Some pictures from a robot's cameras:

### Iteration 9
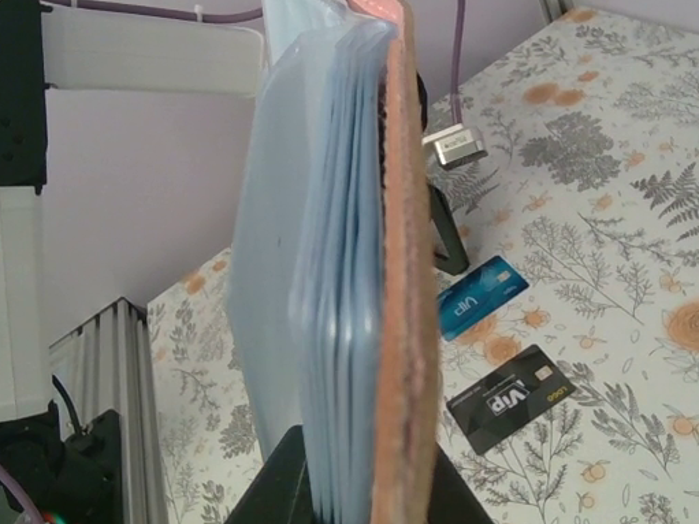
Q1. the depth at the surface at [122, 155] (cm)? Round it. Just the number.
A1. 72

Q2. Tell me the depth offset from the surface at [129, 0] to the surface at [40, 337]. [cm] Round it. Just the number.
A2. -17


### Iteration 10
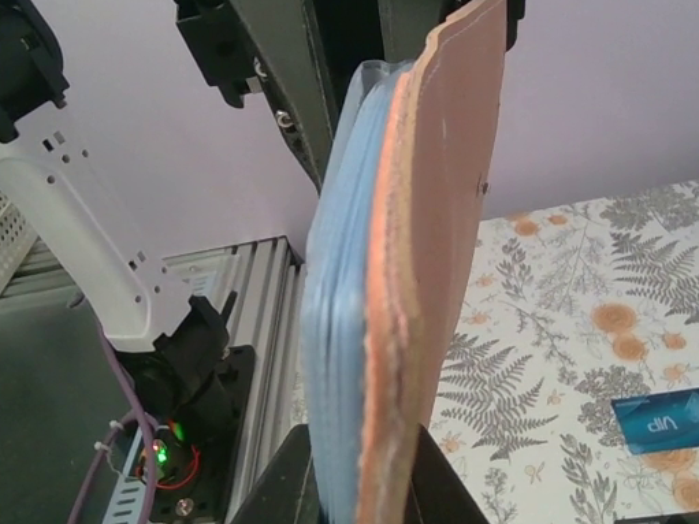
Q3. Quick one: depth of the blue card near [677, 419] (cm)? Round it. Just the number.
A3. 47

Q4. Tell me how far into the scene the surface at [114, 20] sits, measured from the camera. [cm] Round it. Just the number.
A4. 65


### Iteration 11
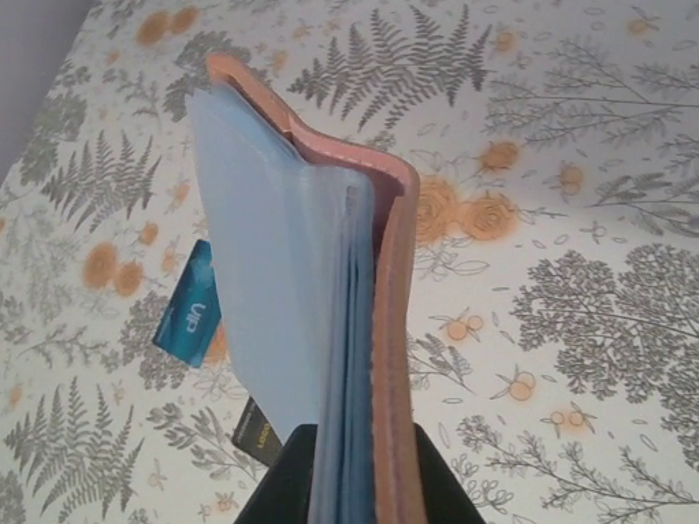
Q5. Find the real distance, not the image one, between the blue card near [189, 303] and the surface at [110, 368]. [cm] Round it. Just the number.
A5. 9

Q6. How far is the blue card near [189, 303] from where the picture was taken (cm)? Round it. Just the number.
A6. 43

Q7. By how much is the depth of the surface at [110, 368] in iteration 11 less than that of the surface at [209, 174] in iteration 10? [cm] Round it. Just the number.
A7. 32


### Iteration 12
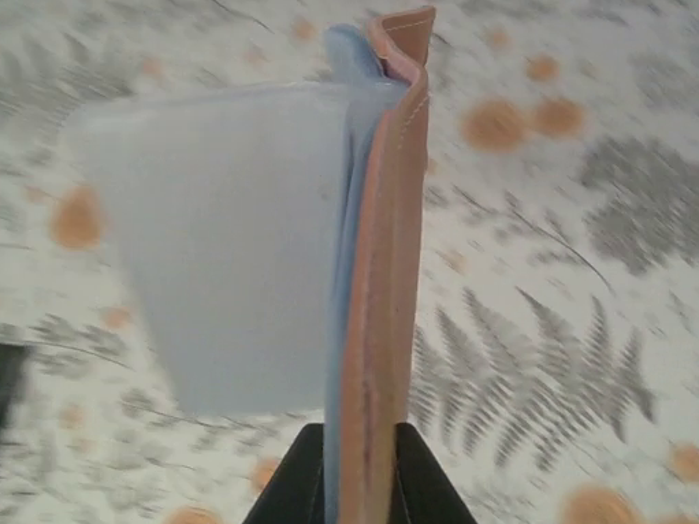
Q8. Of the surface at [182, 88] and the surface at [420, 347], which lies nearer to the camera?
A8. surface at [420, 347]

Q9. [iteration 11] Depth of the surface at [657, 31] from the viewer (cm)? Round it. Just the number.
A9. 33

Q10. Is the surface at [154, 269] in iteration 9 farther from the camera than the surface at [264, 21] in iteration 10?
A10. Yes

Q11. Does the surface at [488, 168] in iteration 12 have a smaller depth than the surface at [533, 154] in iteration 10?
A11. Yes

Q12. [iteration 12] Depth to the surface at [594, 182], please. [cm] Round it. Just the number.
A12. 36

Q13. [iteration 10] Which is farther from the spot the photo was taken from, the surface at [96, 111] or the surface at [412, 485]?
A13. surface at [96, 111]

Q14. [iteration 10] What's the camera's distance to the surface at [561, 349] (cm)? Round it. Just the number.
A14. 56

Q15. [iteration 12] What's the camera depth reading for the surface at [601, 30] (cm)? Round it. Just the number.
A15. 39

